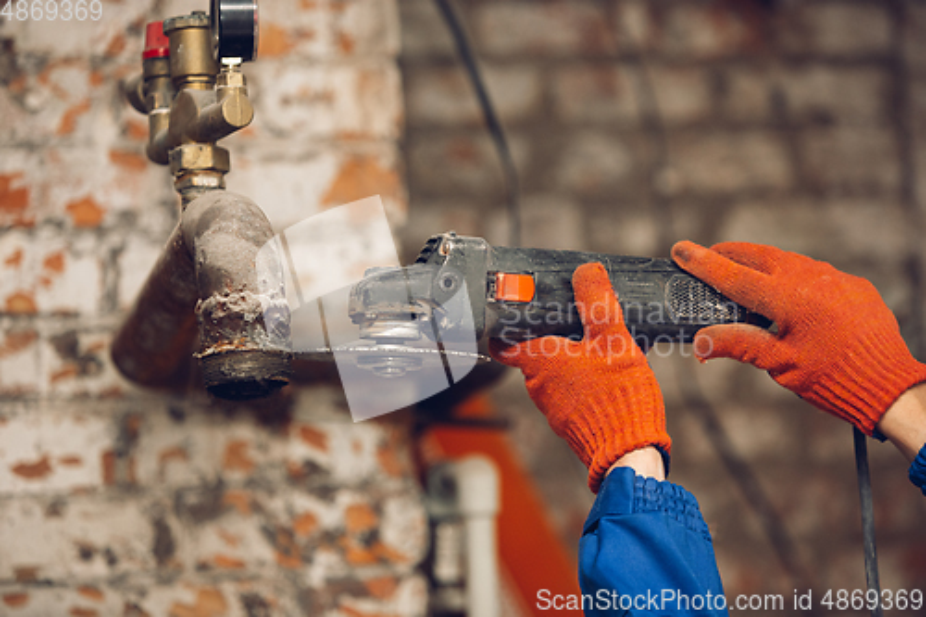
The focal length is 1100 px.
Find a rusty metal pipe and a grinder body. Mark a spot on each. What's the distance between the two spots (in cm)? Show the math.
Rusty metal pipe: pixel (213, 302), depth ≈ 67.8 cm
Grinder body: pixel (530, 295), depth ≈ 79.3 cm
Difference in the image plane ≈ 20.3 cm
Depth difference = 79.3 − 67.8 = 11.5 cm
Distance = √(difference in the image plane² + depth difference²) = √(20.3² + 11.5²) = 23.3 cm
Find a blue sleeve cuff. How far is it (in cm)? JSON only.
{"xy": [645, 501], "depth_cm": 75.3}
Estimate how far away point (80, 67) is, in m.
1.043
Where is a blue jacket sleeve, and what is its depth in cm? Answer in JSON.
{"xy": [647, 553], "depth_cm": 74.1}
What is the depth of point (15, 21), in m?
1.029
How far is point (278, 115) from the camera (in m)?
1.058
